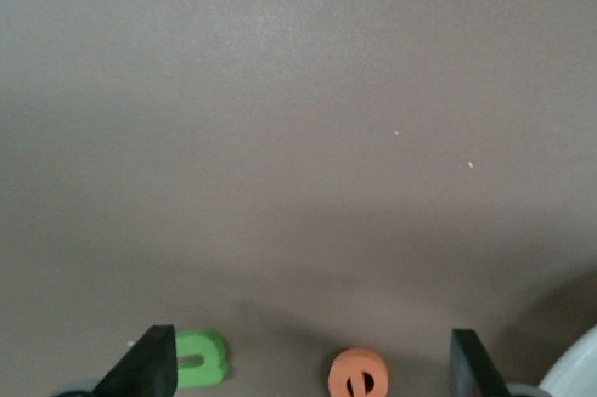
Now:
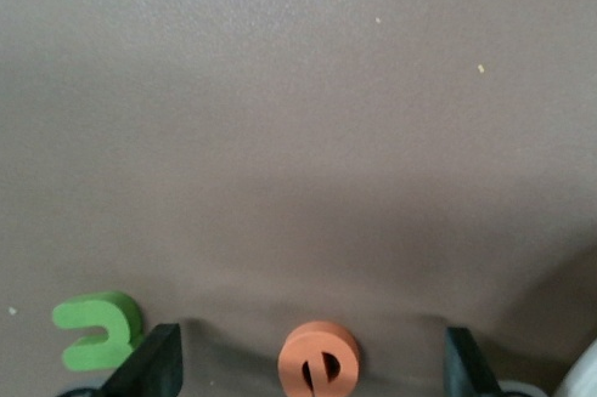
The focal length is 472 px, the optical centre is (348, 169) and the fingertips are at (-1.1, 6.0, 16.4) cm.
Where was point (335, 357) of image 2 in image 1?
[371, 375]
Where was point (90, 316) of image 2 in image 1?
[190, 347]
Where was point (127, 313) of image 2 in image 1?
[217, 345]
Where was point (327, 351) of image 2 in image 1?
[365, 371]
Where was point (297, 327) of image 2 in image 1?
[341, 351]
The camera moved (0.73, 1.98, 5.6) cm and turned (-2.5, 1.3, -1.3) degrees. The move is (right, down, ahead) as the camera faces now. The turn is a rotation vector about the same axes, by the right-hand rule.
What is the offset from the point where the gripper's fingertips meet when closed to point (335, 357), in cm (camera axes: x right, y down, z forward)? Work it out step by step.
In image 1: (371, 375)
Lens distortion: small
Corrected for the turn = (371, 375) rotated by (2.5, -1.3, 1.3) degrees = (356, 351)
Disparity in x = 356 - 335 = 21 px
Pixels from centre = 356 - 348 = 8 px
Depth = (focal length * move right - pixels from centre * move ahead) / disparity = (472 * 0.73 - 8 * 5.6) / 21 = (344.56 - 44.8) / 21 = 299.76 / 21 = 14.3 cm
Right of the camera = (x - centre x) * depth / focal length = (335 - 348) * 14.3 / 472 = -0.4 cm
Down from the camera = (y - centre y) * depth / focal length = (357 - 169) * 14.3 / 472 = 5.7 cm
From the fingertips = (right, down, depth) - fingertips = (-0.4, 5.7, 14.3) - (-1.1, 6.0, 16.4) = (0.7, -0.3, -2.1) cm
Between the fingers? yes
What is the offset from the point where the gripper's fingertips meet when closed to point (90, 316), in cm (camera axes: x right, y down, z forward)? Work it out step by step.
In image 1: (190, 347)
Lens distortion: small
Corrected for the turn = (190, 347) rotated by (2.5, -1.3, 1.3) degrees = (177, 321)
Disparity in x = 177 - 90 = 87 px
Pixels from centre = 177 - 348 = -171 px
Depth = (focal length * move right - pixels from centre * move ahead) / disparity = (472 * 0.73 - (-171) * 5.6) / 87 = (344.56 - (-957.6)) / 87 = 1302.16 / 87 = 15.0 cm
Right of the camera = (x - centre x) * depth / focal length = (90 - 348) * 15.0 / 472 = -8.2 cm
Down from the camera = (y - centre y) * depth / focal length = (316 - 169) * 15.0 / 472 = 4.7 cm
From the fingertips = (right, down, depth) - fingertips = (-8.2, 4.7, 15.0) - (-1.1, 6.0, 16.4) = (-7.1, -1.3, -1.4) cm
Between the fingers? no
